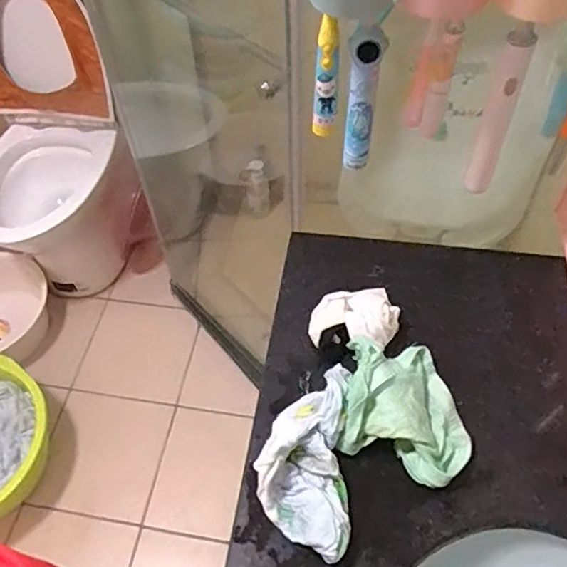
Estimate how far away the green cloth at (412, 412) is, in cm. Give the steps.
Endpoints: (420, 345), (421, 485)
True size ≈ 13.3 cm
Size in the image = √((421 − 420)² + (485 − 345)²) = 140 px
Focal length ≈ 540 px
Distance = focal length × true size / size in the image = 540 × 13.3 / 140 = 51.3 cm
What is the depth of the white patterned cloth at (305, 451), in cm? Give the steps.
Endpoints: (333, 366), (334, 563)
True size ≈ 18.0 cm
Size in the image = √((334 − 333)² + (563 − 366)²) = 197 px
Distance = focal length × true size / size in the image = 540 × 18.0 / 197 = 49.3 cm
